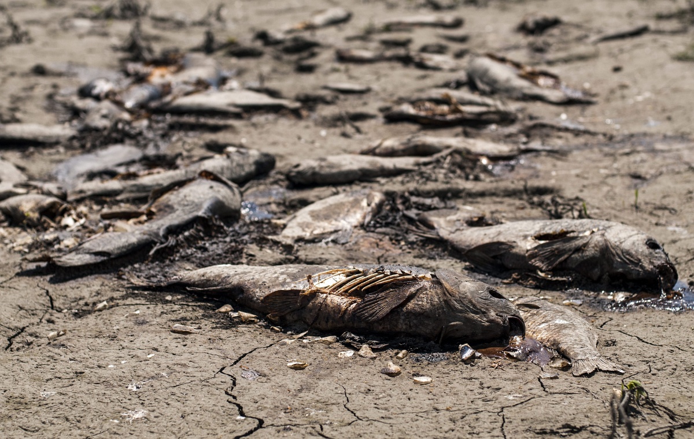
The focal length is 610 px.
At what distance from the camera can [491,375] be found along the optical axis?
3.29 m

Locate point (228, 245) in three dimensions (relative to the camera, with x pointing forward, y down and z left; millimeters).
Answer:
(5195, 221, 1019)

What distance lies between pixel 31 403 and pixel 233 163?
11.6 feet

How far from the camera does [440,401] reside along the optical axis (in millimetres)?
3041

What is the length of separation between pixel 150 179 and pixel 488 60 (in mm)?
5119

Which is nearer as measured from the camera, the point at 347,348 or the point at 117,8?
the point at 347,348

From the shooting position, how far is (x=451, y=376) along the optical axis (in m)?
3.32

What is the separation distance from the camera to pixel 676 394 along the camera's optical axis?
2.96 metres

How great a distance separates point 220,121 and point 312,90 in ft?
4.97

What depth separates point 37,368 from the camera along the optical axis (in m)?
3.46

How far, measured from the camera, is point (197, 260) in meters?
4.97

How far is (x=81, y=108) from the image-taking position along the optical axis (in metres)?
8.17

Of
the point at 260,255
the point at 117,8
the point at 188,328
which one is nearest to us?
the point at 188,328

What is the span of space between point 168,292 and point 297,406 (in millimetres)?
1830

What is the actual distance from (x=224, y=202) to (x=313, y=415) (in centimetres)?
286

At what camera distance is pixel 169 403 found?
3084 millimetres

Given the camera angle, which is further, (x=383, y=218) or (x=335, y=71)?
(x=335, y=71)

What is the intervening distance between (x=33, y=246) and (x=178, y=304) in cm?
176

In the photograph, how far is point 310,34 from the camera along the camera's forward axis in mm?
10961

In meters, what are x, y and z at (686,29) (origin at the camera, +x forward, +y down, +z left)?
(9.71, -3.05, -5.43)

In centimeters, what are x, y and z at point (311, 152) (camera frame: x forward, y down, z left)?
(702, -77, 41)

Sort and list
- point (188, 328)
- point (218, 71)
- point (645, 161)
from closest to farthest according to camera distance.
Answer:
point (188, 328), point (645, 161), point (218, 71)

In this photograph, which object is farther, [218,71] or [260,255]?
[218,71]
